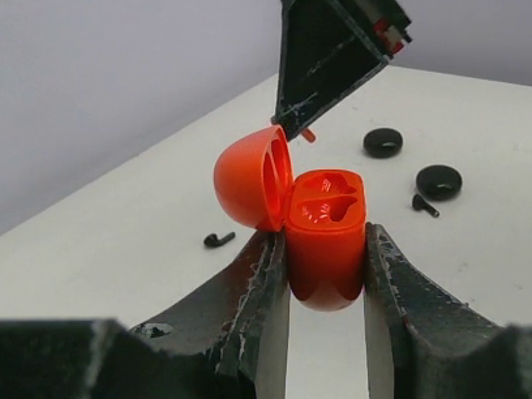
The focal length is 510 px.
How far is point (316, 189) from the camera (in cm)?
14.2
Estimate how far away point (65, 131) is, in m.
0.632
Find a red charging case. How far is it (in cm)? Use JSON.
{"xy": [317, 207], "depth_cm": 13.3}
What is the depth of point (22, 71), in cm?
57.3
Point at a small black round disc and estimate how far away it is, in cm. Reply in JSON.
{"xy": [438, 181], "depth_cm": 54.1}
